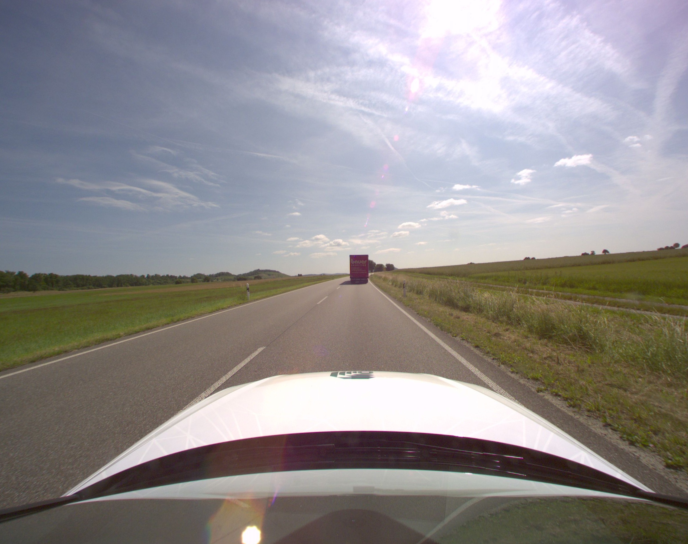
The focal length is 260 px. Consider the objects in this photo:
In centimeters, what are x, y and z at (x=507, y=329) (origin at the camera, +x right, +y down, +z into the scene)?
(414, 144, 660)

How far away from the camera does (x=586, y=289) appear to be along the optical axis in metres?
13.4

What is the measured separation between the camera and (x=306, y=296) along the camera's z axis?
1795 centimetres

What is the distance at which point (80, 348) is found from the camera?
6130 millimetres

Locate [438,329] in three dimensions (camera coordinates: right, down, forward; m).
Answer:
(2.47, 1.48, 6.80)

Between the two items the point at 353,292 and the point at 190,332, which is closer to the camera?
the point at 190,332

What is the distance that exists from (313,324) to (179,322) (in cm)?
497

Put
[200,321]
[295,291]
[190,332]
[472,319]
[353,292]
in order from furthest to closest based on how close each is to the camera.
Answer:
[295,291]
[353,292]
[200,321]
[472,319]
[190,332]

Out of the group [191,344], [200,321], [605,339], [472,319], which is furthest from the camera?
[200,321]

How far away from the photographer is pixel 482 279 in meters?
25.6

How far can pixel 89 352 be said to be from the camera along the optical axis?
5646 millimetres

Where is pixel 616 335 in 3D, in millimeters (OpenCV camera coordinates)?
(5577, 1277, 5299)

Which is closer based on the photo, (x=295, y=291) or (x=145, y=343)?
(x=145, y=343)

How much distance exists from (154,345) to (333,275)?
59745mm

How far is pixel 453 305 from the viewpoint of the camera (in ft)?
35.7

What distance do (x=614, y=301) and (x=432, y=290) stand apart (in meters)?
7.28

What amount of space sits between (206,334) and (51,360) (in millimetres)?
2753

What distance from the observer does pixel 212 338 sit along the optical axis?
647 centimetres

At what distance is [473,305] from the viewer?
9458mm

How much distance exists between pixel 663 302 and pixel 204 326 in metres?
16.1

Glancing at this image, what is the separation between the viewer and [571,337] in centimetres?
515

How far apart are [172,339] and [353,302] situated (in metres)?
8.34

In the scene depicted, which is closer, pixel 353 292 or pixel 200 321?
pixel 200 321
